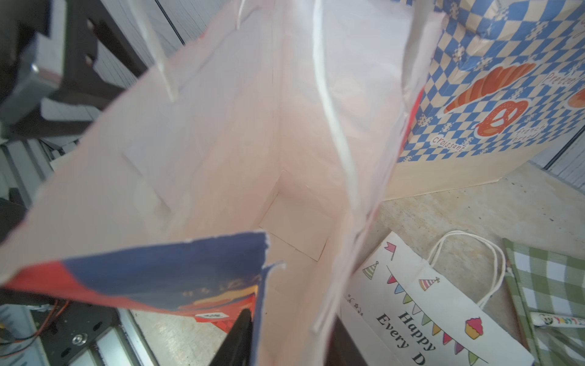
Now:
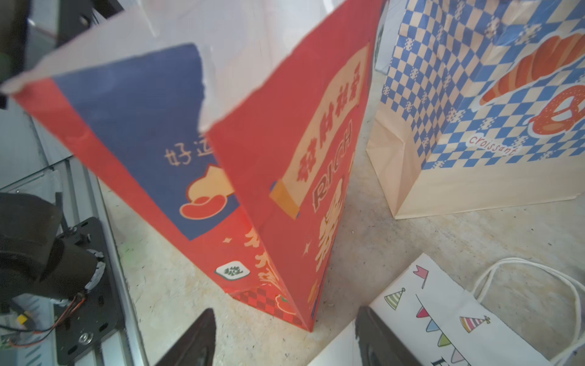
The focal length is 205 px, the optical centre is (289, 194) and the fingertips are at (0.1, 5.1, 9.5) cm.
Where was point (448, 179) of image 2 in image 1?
[413, 170]
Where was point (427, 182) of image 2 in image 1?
[397, 172]
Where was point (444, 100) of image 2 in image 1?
[416, 106]
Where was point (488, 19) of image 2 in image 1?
[456, 45]
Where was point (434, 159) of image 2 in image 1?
[405, 154]
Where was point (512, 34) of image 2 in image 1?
[472, 63]
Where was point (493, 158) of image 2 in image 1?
[448, 153]
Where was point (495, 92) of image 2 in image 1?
[455, 104]
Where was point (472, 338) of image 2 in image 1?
[427, 294]
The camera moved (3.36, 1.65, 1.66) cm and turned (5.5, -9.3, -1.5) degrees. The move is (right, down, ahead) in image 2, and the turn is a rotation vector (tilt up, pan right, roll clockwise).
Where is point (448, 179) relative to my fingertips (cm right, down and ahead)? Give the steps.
In image 1: (413, 170)
Lens distortion: small, but non-square pixels can throw off triangulation
Estimated depth ≈ 24.3 cm
Right of the camera = (x − centre x) × depth ÷ focal length = (448 − 289) × 24.3 ÷ 205 = 18.8 cm
Down from the camera = (y − centre y) × depth ÷ focal length = (179 − 194) × 24.3 ÷ 205 = -1.8 cm
From the fingertips = (right, down, depth) − fingertips = (18.8, -1.8, 24.3) − (0.1, 5.1, 9.5) = (18.7, -6.9, 14.8) cm
Between the fingers? no
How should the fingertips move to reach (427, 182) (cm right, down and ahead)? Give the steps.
In image 1: (397, 172)
Lens distortion: small
With the camera's turn undone = (397, 172) rotated by (-5.5, 9.3, 1.5) degrees = (444, 194)
Shift in x = 444 − 427 = 17 px
Pixels from centre = 444 − 289 = 155 px
Depth = (focal length × move right − pixels from centre × move ahead) ÷ shift = (205 × 3.36 − 155 × 1.66) ÷ 17 = (688.8 − 257.3) ÷ 17 = 431.5 ÷ 17 = 25.4 cm
Right of the camera = (x − centre x) × depth ÷ focal length = (427 − 289) × 25.4 ÷ 205 = 17.1 cm
Down from the camera = (y − centre y) × depth ÷ focal length = (182 − 194) × 25.4 ÷ 205 = -1.5 cm
From the fingertips = (right, down, depth) − fingertips = (17.1, -1.5, 25.4) − (0.1, 5.1, 9.5) = (17.0, -6.6, 15.9) cm
Between the fingers? no
